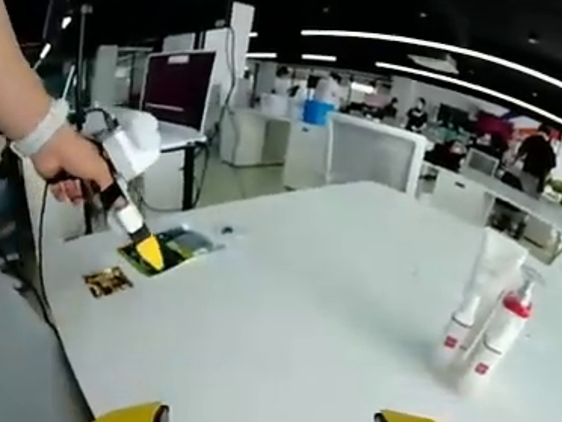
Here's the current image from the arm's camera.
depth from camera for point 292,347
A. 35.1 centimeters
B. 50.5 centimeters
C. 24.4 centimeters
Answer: A
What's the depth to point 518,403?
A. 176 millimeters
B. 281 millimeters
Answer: B
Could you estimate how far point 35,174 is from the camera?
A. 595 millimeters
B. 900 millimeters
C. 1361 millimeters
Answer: C
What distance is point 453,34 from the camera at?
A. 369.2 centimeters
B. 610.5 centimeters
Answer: A
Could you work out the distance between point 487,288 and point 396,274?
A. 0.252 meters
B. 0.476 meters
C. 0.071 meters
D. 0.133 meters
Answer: A
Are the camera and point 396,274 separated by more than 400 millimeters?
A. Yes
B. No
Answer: A
